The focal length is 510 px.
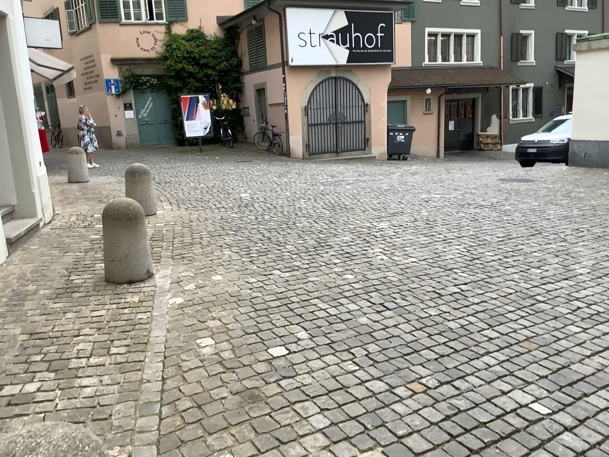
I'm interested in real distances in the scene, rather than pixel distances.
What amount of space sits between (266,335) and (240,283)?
997 millimetres

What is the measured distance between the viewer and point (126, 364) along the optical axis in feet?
9.37

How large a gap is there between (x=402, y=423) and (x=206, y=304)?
5.95 feet

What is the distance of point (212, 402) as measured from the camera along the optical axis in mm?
2473

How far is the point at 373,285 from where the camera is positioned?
13.3 feet

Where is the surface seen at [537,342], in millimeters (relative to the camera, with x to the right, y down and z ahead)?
(1474, 705, 3131)

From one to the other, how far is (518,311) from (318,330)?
148 cm

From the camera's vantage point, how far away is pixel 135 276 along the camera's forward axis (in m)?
4.23

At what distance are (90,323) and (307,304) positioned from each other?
1483 millimetres

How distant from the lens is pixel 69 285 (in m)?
4.11

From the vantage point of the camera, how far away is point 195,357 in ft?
9.57

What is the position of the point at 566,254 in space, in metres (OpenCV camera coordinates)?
(2.62, 0.25, 4.97)

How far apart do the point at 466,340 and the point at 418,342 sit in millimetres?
309

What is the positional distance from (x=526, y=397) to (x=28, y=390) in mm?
2527

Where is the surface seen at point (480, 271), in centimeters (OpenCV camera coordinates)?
(159, 37, 444)

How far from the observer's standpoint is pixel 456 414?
2.38 meters

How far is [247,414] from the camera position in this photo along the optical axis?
237 centimetres

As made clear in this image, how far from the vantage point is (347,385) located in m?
2.62
